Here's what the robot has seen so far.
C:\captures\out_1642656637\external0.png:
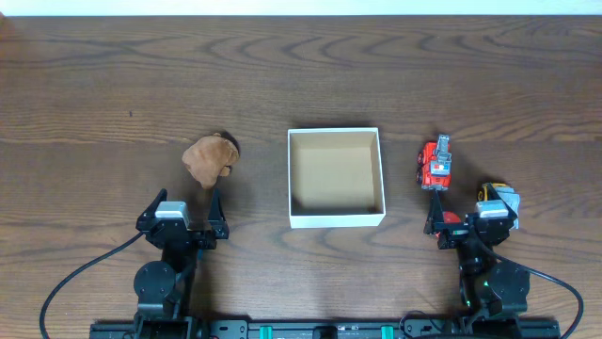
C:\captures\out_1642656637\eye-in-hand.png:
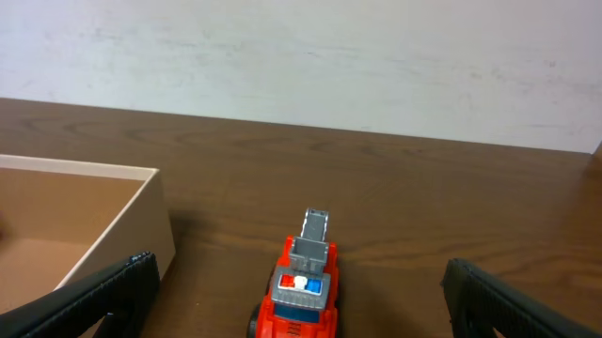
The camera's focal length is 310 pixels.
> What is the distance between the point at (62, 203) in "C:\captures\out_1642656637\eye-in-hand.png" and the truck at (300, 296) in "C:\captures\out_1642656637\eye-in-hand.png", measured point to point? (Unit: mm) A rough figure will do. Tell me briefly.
242 millimetres
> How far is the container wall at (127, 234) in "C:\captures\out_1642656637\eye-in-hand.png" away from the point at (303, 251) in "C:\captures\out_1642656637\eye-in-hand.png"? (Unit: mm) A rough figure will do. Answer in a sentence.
The distance is about 128 millimetres.
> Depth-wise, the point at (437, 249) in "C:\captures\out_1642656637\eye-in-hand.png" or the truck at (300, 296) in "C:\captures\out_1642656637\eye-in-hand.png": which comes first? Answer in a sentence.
The truck at (300, 296) in "C:\captures\out_1642656637\eye-in-hand.png" sits closer.
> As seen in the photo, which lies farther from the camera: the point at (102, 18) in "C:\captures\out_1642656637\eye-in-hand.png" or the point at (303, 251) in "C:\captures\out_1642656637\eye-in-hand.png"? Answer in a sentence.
The point at (102, 18) in "C:\captures\out_1642656637\eye-in-hand.png", it's more distant.
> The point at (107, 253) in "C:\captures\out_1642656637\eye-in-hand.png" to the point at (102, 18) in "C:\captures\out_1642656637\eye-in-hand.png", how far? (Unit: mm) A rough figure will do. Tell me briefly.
Looks like 506 millimetres.
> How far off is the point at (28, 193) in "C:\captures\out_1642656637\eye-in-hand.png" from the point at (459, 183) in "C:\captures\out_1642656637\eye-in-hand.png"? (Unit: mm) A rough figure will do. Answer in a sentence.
That's roughly 536 millimetres.
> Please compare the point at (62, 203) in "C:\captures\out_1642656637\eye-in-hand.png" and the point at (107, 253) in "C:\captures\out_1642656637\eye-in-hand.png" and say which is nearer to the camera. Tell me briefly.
Closer: the point at (107, 253) in "C:\captures\out_1642656637\eye-in-hand.png"
